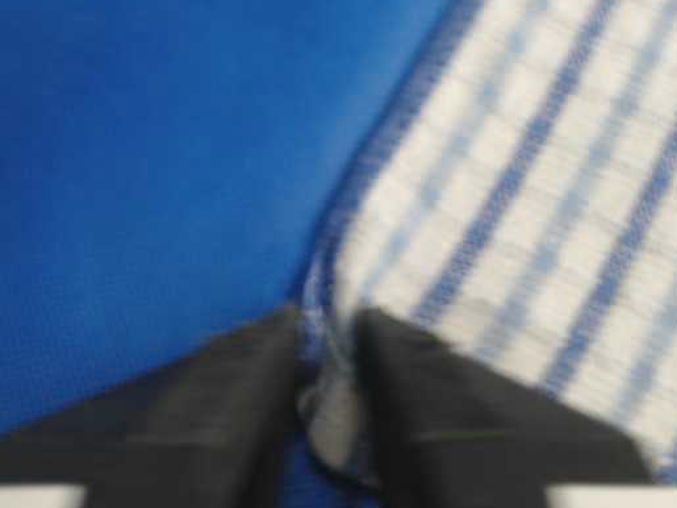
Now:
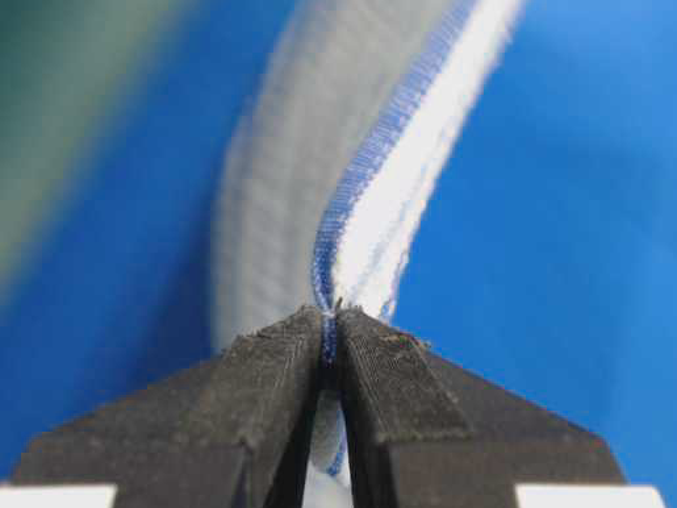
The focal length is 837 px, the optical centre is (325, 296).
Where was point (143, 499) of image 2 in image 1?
on the gripper
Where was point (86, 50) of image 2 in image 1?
out of view
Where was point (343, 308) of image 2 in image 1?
moved
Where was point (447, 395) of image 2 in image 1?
on the gripper
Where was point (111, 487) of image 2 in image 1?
on the gripper
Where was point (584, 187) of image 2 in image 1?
out of view
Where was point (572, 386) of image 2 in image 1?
out of view
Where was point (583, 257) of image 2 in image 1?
out of view
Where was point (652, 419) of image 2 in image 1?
out of view
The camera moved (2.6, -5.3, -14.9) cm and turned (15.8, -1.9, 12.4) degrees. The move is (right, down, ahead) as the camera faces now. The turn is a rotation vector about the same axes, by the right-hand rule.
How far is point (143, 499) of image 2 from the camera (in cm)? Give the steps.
In image 1: it moves with the camera, so can't triangulate
Estimated depth ≈ 8.4 cm
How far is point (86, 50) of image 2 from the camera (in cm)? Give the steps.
In image 1: out of view, so can't triangulate
Estimated depth ≈ 46.0 cm
